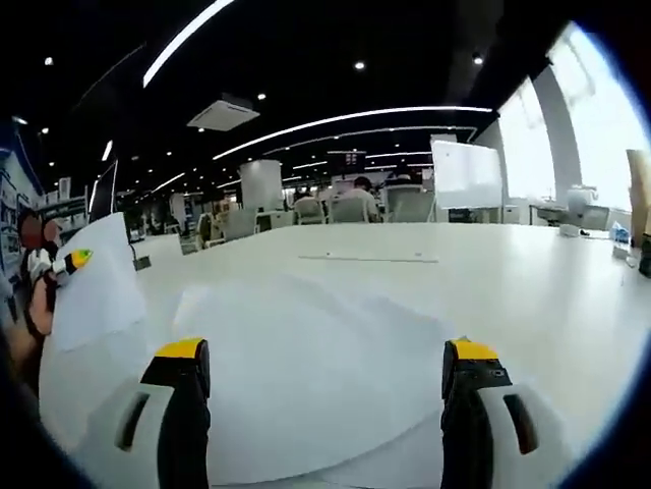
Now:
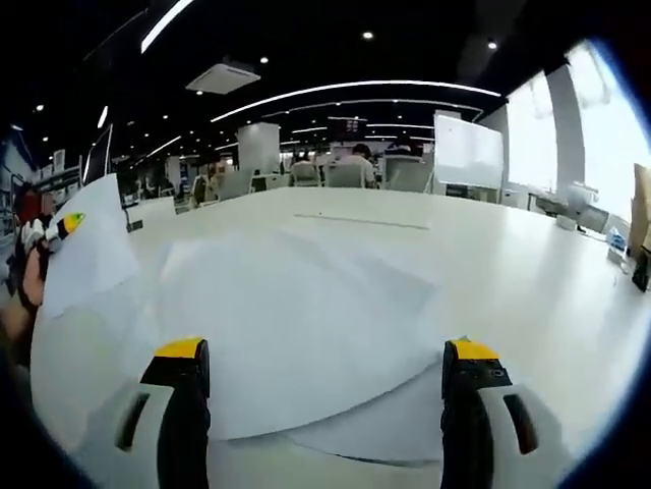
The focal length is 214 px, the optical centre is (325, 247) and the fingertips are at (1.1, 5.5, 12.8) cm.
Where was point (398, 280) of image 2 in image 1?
[408, 320]
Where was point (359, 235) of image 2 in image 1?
[368, 276]
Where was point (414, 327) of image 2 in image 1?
[421, 369]
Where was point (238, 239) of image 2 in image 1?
[249, 285]
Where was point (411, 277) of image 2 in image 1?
[421, 315]
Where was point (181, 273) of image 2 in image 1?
[191, 319]
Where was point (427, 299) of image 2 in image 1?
[434, 336]
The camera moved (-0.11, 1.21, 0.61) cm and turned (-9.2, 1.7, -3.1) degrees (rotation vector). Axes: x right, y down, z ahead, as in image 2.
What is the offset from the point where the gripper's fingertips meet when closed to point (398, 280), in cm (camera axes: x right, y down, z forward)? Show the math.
Same point in image 1: (408, 320)
Lens distortion: small
With the camera's turn undone = (408, 320) rotated by (9.2, -1.7, 3.1) degrees = (395, 287)
Disparity in y = 287 - 280 = 7 px, too small to triangulate
Estimated depth ≈ 19.5 cm
Right of the camera ≈ 6.9 cm
Down from the camera ≈ 3.2 cm
Offset = (right, down, depth) - fingertips = (6.9, 3.2, 19.5) - (1.1, 5.5, 12.8) = (5.8, -2.3, 6.7) cm
Between the fingers? no
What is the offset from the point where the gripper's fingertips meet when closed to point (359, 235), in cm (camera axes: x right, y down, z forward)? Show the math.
Same point in image 1: (368, 276)
Lens distortion: small
With the camera's turn undone = (368, 276) rotated by (9.2, -1.7, 3.1) degrees = (360, 243)
Disparity in y = 243 - 235 = 8 px, too small to triangulate
Estimated depth ≈ 32.6 cm
Right of the camera = (x - centre x) * depth / focal length = (359 - 325) * 32.6 / 214 = 5.2 cm
Down from the camera = (y - centre y) * depth / focal length = (235 - 247) * 32.6 / 214 = -1.8 cm
Offset = (right, down, depth) - fingertips = (5.2, -1.8, 32.6) - (1.1, 5.5, 12.8) = (4.1, -7.3, 19.8) cm
Between the fingers? no
